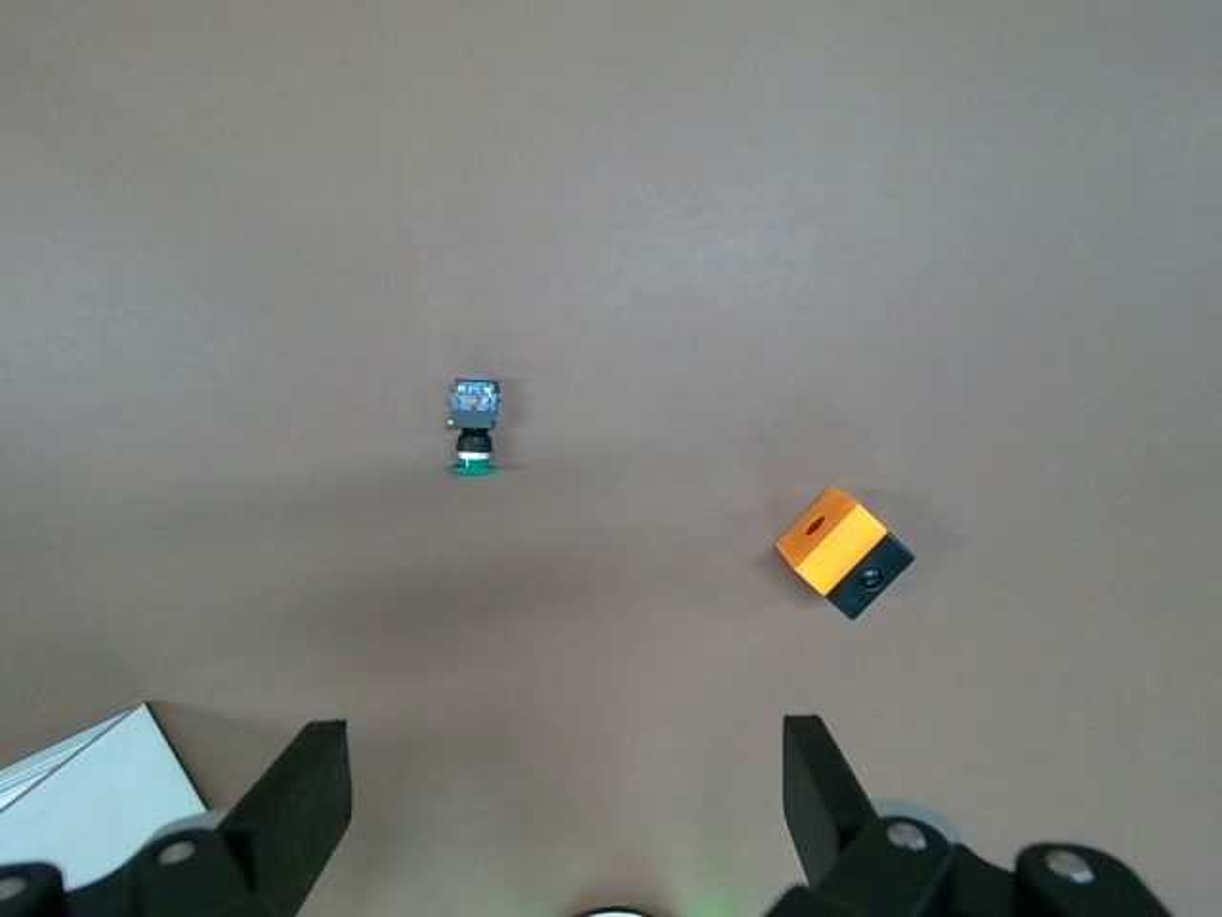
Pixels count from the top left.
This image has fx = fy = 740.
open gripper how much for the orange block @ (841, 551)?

9.1 cm

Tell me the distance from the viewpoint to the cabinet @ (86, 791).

57.5 cm

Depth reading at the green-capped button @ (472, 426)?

60.7 cm

